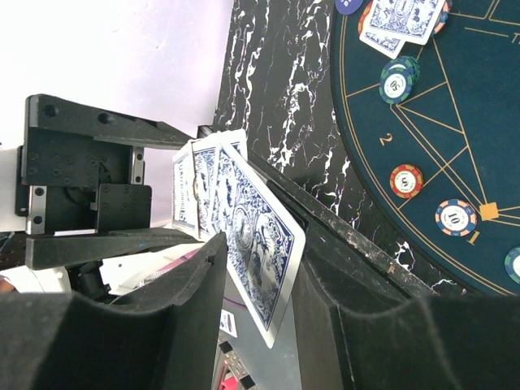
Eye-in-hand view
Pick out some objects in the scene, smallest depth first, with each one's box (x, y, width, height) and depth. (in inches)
- green poker chip: [384, 56, 36, 28], 13.8 in
- green poker chip: [379, 67, 35, 37], 14.2 in
- red poker chip: [390, 164, 34, 34], 15.0 in

